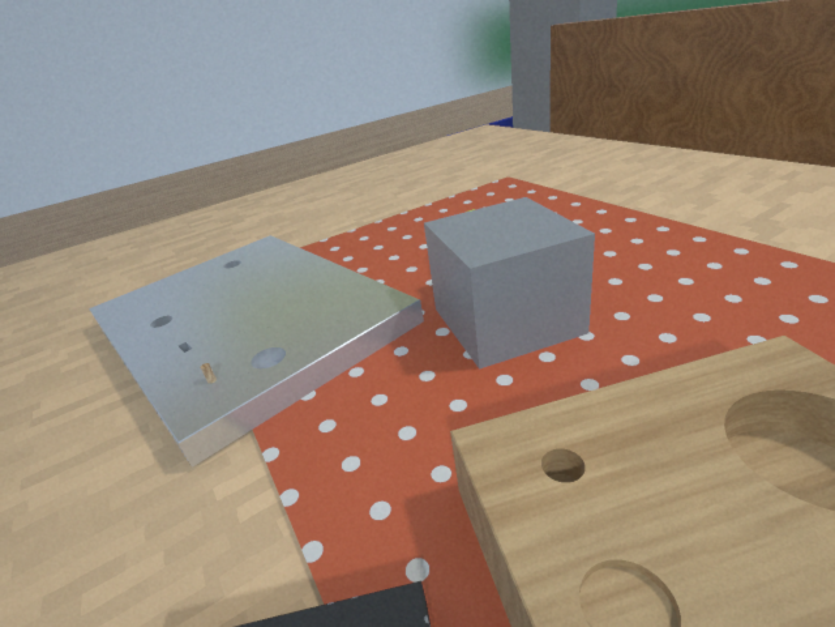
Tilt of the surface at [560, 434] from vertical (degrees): 90°
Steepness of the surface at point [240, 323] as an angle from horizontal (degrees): 0°
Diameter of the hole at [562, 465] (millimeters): 13 millimeters
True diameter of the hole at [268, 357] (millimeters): 18 millimeters
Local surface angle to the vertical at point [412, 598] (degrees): 90°
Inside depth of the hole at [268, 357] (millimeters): 9 millimeters
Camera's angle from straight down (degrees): 58°
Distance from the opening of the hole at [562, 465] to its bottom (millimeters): 12 millimeters
